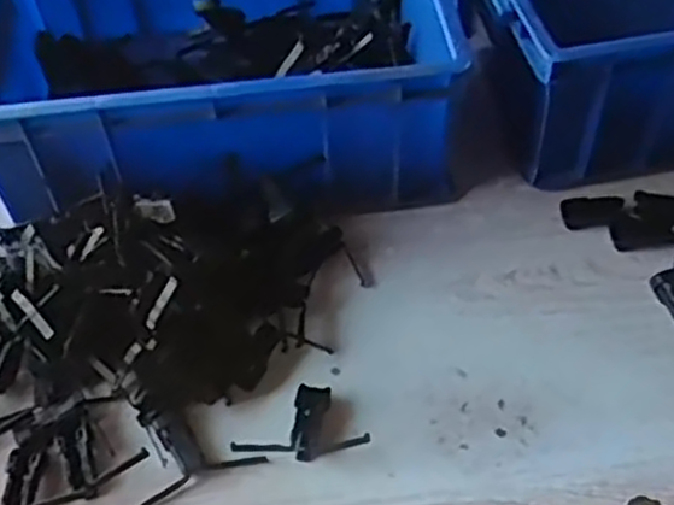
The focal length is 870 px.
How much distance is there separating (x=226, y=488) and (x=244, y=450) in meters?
0.03

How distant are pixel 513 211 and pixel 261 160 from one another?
19.6 centimetres

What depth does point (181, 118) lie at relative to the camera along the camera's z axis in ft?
1.88

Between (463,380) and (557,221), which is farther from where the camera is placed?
(557,221)

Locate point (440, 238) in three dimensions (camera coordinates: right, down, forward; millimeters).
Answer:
(76, -10, 638)

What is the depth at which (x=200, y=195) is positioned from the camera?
617 millimetres

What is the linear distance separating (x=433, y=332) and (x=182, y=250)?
175mm

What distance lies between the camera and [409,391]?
1.807ft

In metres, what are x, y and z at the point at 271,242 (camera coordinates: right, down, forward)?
(-0.046, -0.006, 0.621)

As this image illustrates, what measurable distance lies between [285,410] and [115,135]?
212 mm

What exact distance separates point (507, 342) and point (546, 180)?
154mm

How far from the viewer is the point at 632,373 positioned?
559mm

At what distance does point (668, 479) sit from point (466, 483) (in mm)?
119

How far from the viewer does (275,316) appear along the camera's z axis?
579 millimetres

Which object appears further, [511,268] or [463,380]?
[511,268]

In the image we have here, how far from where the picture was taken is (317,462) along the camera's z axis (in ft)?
1.70

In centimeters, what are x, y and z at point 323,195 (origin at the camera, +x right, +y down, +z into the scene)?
(-1.0, -4.1, 63.8)

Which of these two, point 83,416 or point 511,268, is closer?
point 83,416

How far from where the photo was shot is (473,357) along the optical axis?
0.57 m

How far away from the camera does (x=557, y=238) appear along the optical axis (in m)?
0.63

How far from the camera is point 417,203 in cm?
65.1
